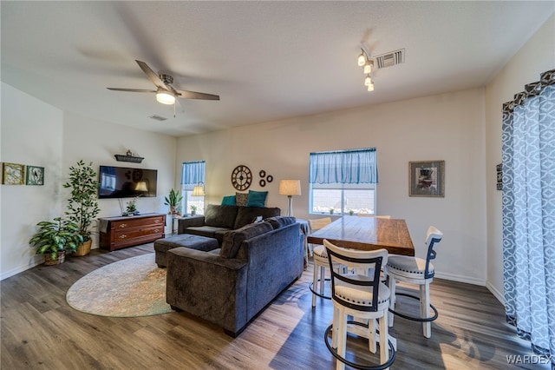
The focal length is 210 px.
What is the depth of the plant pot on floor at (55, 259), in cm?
360.2
